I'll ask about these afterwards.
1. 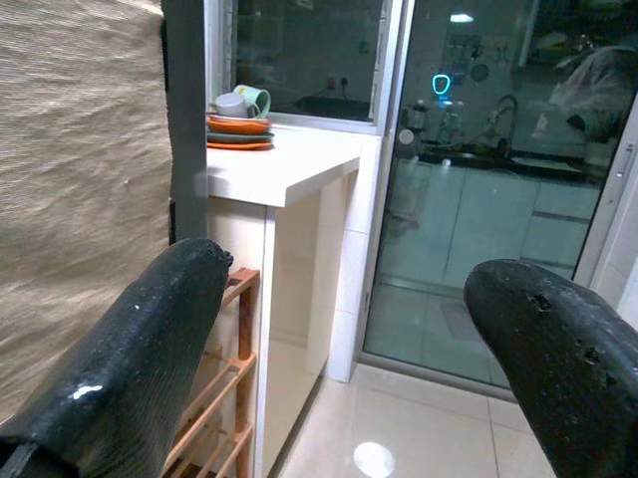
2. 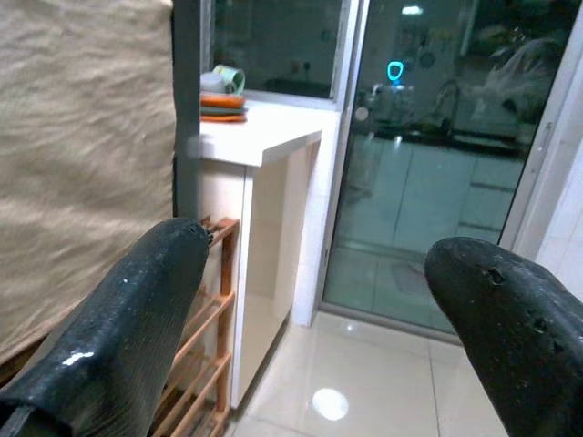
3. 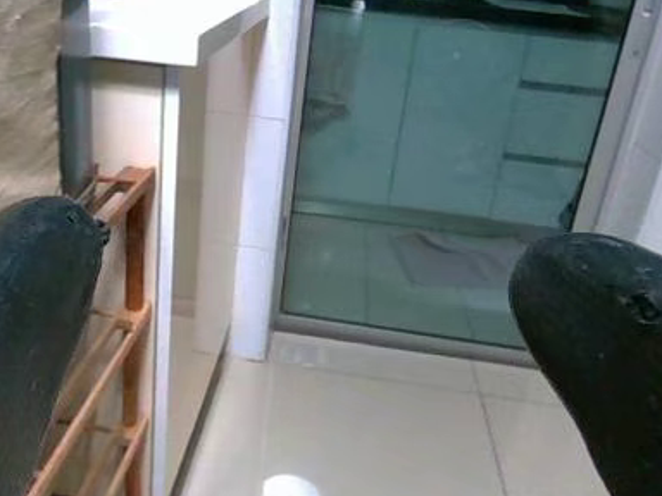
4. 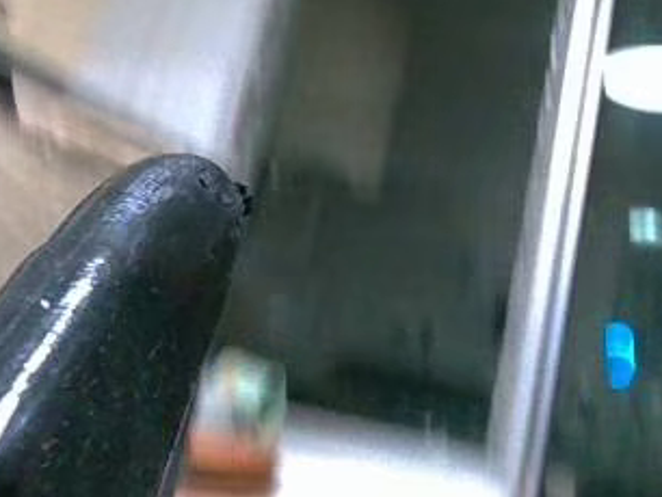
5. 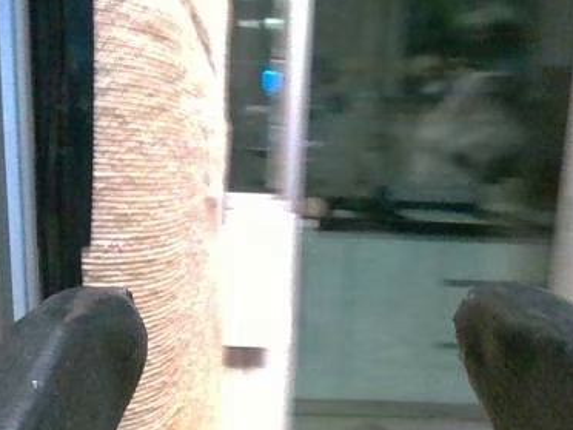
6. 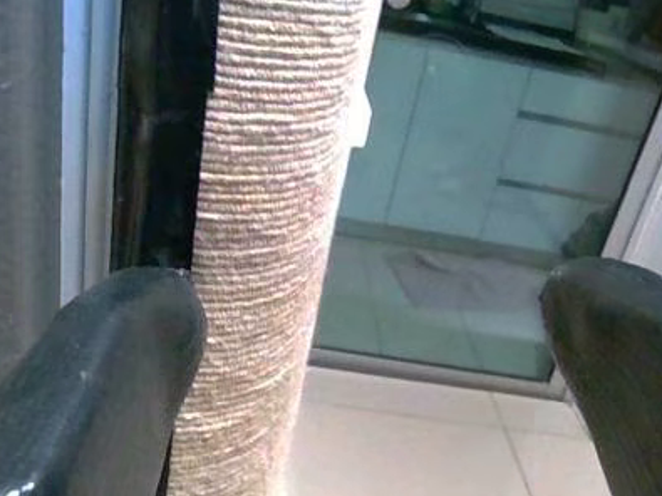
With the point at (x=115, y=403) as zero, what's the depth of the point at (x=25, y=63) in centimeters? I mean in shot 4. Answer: Roughly 29.7 cm
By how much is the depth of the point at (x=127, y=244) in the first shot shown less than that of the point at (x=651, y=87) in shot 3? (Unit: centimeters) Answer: 75.6 cm
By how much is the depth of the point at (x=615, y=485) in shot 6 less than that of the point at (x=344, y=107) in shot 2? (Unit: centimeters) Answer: 98.2 cm
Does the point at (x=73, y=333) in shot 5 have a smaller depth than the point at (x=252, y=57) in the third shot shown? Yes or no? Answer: Yes
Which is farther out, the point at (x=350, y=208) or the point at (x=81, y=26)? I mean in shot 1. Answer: The point at (x=350, y=208)
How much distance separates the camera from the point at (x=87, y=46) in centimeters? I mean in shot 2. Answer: Roughly 34.6 cm
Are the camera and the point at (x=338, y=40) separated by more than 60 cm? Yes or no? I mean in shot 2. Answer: Yes
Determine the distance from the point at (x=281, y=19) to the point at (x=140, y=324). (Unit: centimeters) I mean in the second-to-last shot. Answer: Roughly 100.6 cm
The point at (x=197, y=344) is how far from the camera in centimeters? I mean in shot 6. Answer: Roughly 8.9 cm
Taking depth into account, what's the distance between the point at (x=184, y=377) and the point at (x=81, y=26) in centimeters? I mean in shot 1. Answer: Roughly 34.2 cm
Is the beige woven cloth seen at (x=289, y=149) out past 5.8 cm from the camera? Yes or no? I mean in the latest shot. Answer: Yes
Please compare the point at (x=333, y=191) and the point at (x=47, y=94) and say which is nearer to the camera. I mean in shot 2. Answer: The point at (x=47, y=94)
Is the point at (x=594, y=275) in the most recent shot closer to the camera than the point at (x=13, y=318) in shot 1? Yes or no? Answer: Yes
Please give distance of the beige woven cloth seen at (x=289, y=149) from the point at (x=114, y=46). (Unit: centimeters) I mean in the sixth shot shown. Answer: Roughly 3.0 cm
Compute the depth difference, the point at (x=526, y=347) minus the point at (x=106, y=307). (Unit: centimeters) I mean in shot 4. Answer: Roughly 97.2 cm
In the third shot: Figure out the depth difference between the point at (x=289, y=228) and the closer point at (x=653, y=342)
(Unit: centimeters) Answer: Roughly 125.3 cm
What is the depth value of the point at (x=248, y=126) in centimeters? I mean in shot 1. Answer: Roughly 92.4 cm
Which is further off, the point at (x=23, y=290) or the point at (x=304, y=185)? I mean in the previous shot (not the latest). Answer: The point at (x=304, y=185)
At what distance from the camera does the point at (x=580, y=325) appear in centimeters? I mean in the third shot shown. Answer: Roughly 8.8 cm
